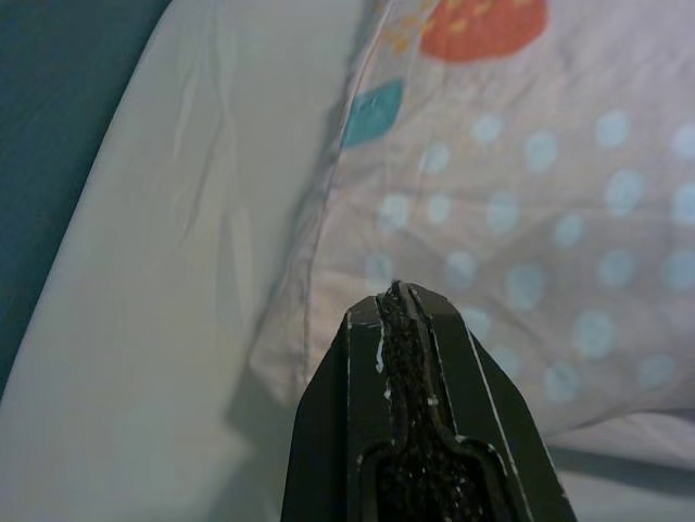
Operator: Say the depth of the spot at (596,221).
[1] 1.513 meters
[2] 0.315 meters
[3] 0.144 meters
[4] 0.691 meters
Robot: [3]
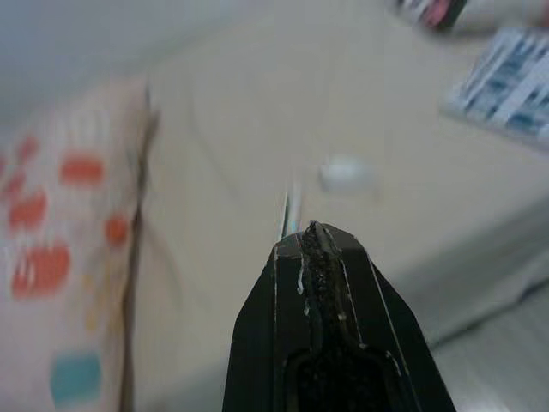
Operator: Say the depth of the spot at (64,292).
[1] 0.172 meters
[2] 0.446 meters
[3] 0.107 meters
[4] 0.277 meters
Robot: [4]
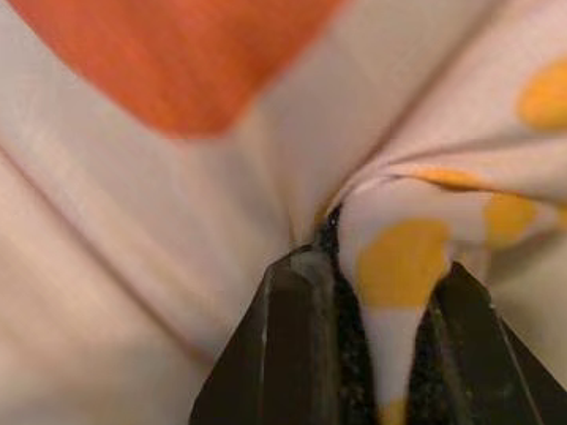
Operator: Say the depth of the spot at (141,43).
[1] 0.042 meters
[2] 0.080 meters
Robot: [2]
